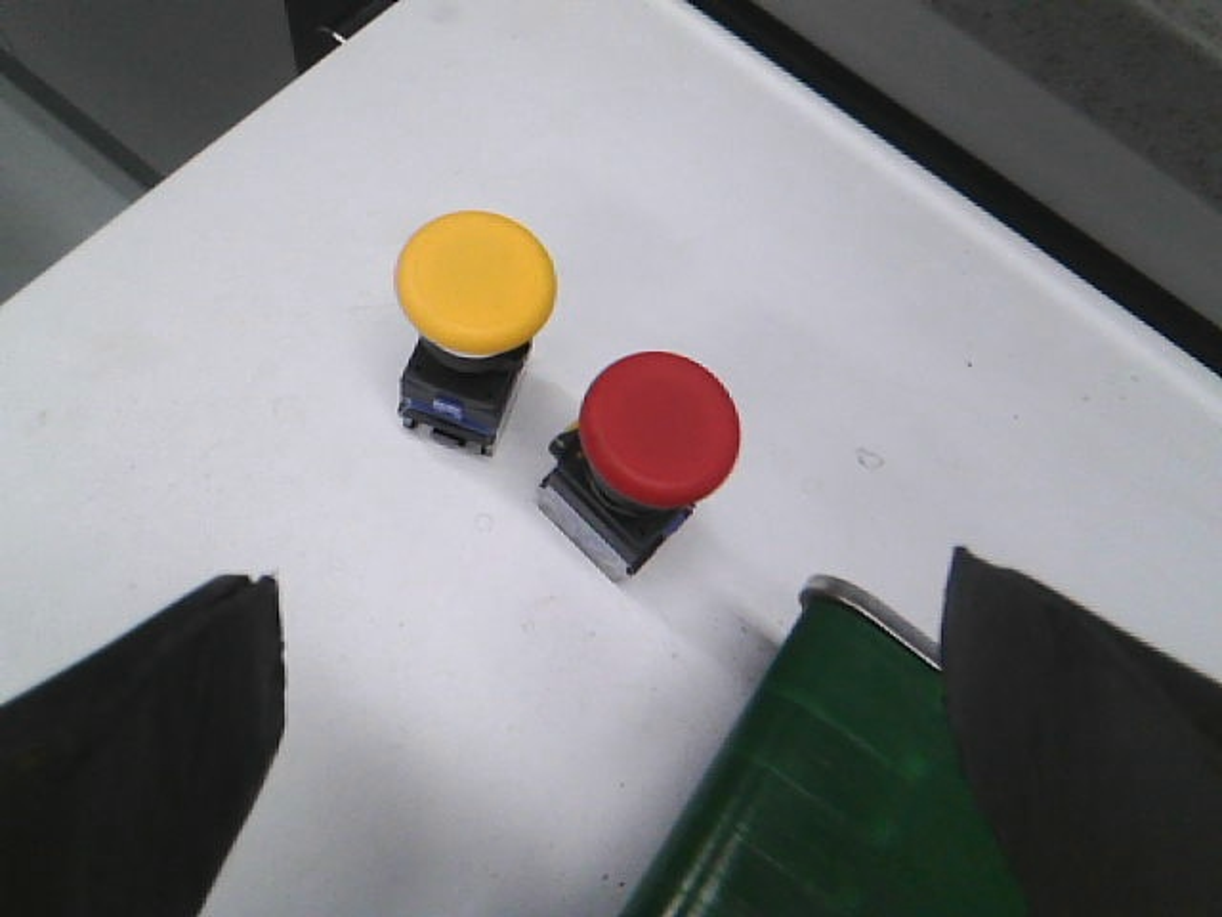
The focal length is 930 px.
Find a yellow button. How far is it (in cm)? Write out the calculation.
Pixel: (472, 276)
Opposite edges: (396, 284), (554, 284)
Apparent size = 554 - 396 = 158 px
Physical size: about 3.8 cm
Depth = focal length * physical size / apparent size = 930 * 3.8 / 158 = 22.4 cm
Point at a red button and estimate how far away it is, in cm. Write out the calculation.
Pixel: (659, 419)
Opposite edges: (603, 372), (716, 486)
Apparent size = sqrt((716 - 603)^2 + (486 - 372)^2) = 161 px
Physical size: about 3.8 cm
Depth = focal length * physical size / apparent size = 930 * 3.8 / 161 = 22.0 cm
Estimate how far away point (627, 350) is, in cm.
30.9
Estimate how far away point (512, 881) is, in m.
0.241
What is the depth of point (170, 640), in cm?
8.6
